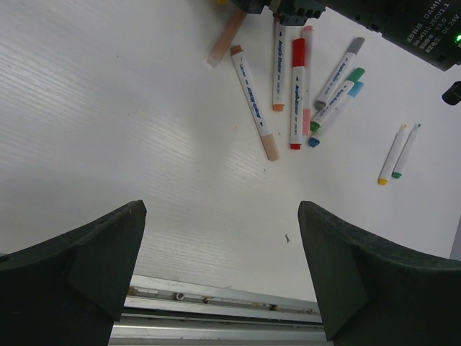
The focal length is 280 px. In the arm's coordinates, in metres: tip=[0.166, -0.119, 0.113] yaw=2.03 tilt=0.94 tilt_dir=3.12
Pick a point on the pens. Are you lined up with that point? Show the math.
Pens: at (297, 94)
Going straight down, the gripper lands at: (156, 186)
Offset right in the picture ≈ 0.159 m
Offset up in the picture ≈ 0.093 m
Picture right, in the arm's axes = (cos(yaw), sin(yaw)) = (cos(2.03), sin(2.03)) = (-0.443, 0.896)
Picture up, in the arm's axes = (-sin(yaw), cos(yaw)) = (-0.896, -0.443)
Move = offset right × picture right + offset up × picture up = 0.159 × (-0.443, 0.896) + 0.093 × (-0.896, -0.443) = (-0.154, 0.101) m
Target = tip + move = (0.166, -0.119) + (-0.154, 0.101) = (0.012, -0.018) m
Distance to move = √((-0.154)² + 0.101²) = 0.184 m
Lined up (within 0.02 m)? 0.184 ≥ 0.02, so no
